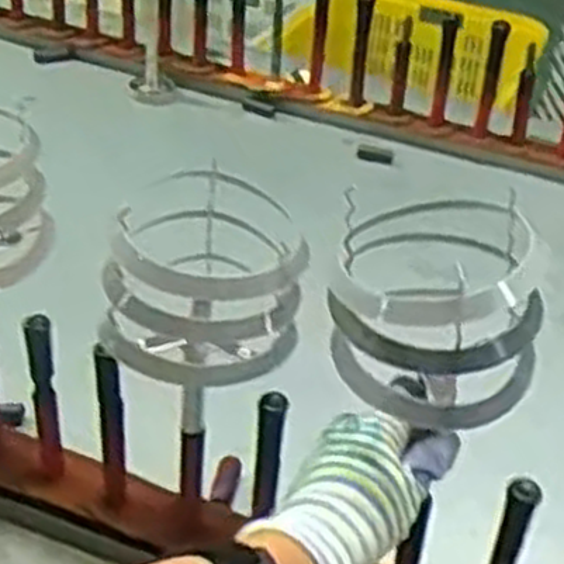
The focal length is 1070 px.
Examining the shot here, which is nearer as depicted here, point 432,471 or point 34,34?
point 432,471

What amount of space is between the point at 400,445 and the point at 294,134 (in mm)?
792

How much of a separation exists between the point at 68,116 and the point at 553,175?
62.3 cm

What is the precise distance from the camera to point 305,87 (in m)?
1.34

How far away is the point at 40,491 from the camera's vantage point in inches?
31.56

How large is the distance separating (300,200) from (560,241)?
1.081ft

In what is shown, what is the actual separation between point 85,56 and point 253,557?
1.09m

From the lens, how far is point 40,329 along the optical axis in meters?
0.73

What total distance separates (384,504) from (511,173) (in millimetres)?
728

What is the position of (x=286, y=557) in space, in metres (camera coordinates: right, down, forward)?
(0.003, 0.133, 0.533)

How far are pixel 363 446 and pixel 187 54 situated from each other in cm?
95.3

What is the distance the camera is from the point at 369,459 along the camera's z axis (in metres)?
0.58

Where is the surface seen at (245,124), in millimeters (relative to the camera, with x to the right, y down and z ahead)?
(-46, -201, 1363)

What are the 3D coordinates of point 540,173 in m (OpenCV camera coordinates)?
(0.302, -0.126, 1.232)

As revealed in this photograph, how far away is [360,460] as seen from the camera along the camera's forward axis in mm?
586

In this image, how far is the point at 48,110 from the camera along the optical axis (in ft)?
4.56

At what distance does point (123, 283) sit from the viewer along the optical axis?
0.61 meters

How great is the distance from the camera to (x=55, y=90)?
143.3 centimetres

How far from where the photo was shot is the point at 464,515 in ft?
3.42
